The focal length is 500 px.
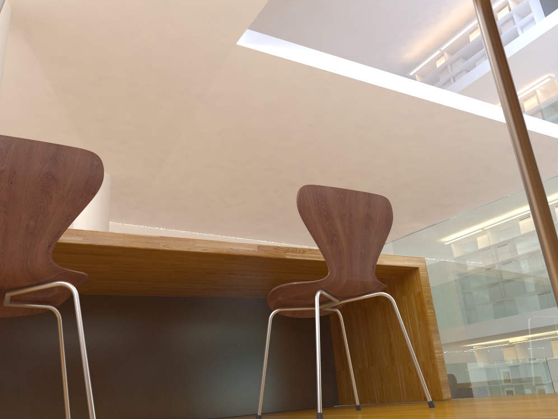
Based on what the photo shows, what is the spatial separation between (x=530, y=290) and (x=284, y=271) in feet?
3.16

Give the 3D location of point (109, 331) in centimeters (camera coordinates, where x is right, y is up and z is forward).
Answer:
(-74, -53, 219)

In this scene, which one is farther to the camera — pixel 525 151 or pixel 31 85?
pixel 31 85

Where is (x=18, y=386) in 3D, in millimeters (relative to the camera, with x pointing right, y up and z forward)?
(-1022, -692, 1951)

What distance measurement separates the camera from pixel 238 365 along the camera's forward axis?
2.42m

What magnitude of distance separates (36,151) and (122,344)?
4.11 feet

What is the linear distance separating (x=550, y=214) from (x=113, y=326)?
2137 mm

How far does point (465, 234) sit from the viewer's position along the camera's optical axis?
219 cm

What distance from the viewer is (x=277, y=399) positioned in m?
2.46

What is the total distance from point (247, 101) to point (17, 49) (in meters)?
2.22

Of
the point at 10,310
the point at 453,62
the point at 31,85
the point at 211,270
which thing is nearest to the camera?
the point at 10,310

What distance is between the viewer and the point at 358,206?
64.7 inches

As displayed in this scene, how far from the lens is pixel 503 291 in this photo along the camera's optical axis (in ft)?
6.59

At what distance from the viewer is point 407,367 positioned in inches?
87.8

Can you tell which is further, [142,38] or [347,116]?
[347,116]

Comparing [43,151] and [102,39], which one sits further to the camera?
[102,39]

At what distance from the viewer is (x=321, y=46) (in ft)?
34.7

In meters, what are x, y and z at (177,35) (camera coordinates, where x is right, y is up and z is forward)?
(-0.90, 1.54, 4.41)

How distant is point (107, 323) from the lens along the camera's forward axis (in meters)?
2.19

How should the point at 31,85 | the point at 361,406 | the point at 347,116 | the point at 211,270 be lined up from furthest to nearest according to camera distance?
the point at 347,116 → the point at 31,85 → the point at 361,406 → the point at 211,270

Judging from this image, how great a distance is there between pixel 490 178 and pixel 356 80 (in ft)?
10.7

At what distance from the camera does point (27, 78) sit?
4.69 m

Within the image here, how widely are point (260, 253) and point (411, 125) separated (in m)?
4.53
